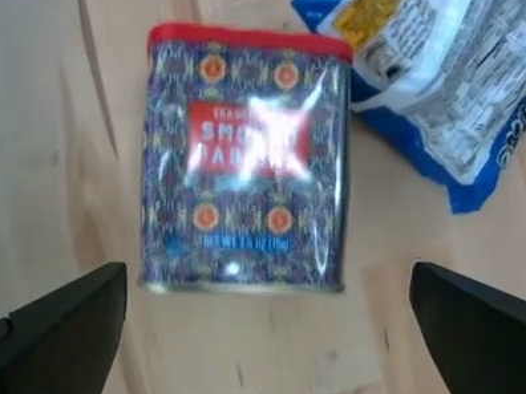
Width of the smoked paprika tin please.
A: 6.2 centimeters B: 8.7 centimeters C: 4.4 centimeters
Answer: A
